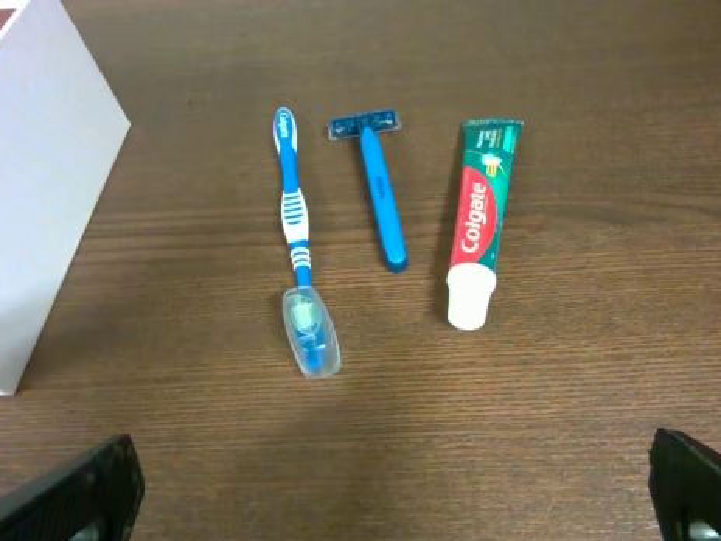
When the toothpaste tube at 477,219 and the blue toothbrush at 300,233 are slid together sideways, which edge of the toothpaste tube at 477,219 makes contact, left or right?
left
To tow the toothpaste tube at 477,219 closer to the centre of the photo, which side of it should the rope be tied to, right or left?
left
